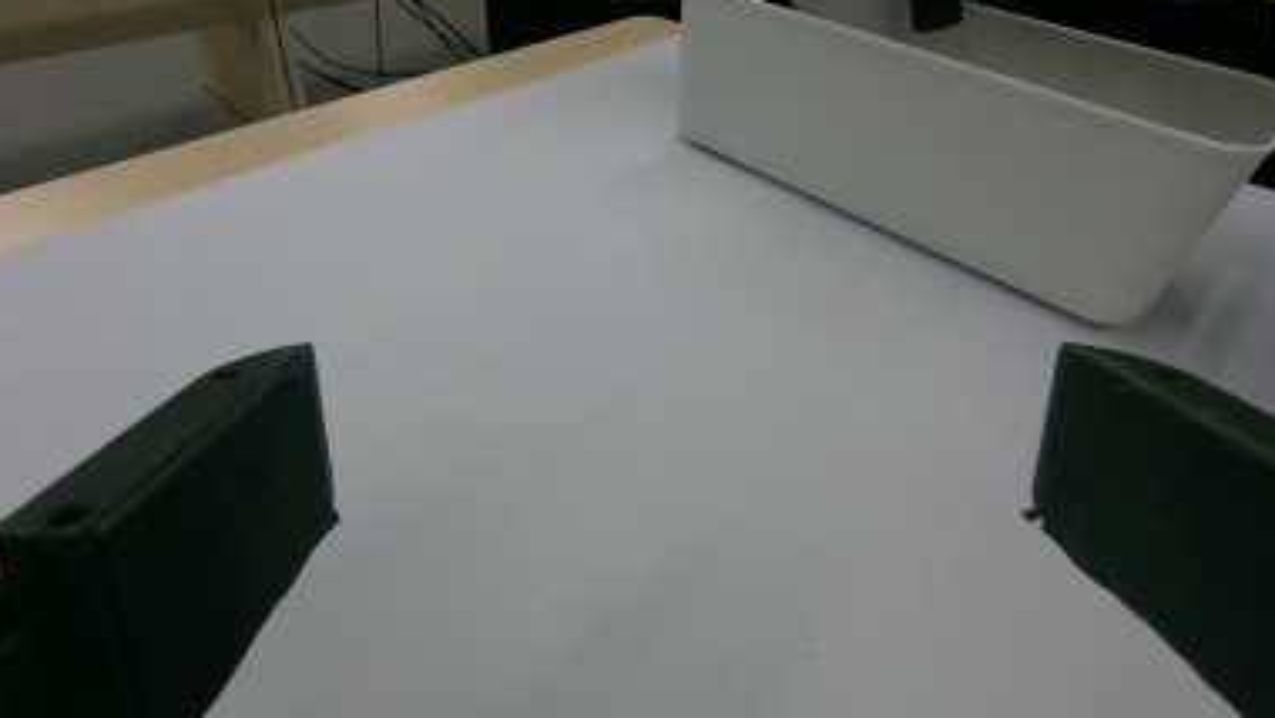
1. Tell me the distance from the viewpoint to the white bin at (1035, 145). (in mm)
Approx. 308 millimetres
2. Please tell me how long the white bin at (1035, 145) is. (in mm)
Approx. 259 millimetres
